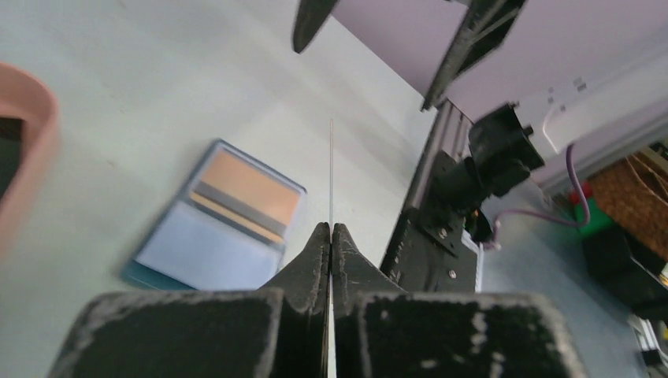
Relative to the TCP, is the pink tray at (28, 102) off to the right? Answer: Nope.
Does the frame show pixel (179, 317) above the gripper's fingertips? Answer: Nope.
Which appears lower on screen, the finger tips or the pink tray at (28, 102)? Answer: The finger tips.
